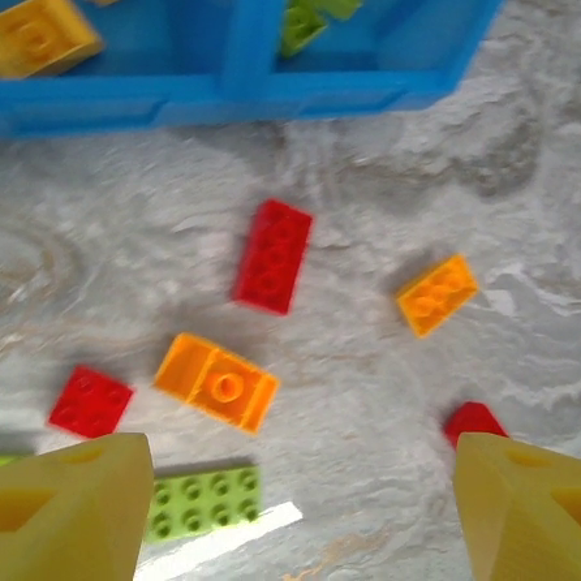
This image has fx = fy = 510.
**Hey, the gripper's getting a bit close to the lime green brick at pixel (201, 503) — which way should it scoot sideways to back off?**
right

**Horizontally speaking, does the orange-yellow brick at pixel (435, 295) need to move left or right to be in the middle of the image?**
left

**Based on this camera view, which vertical direction (down or up) increases the gripper's clearance from the yellow brick at pixel (42, 37)?**
down

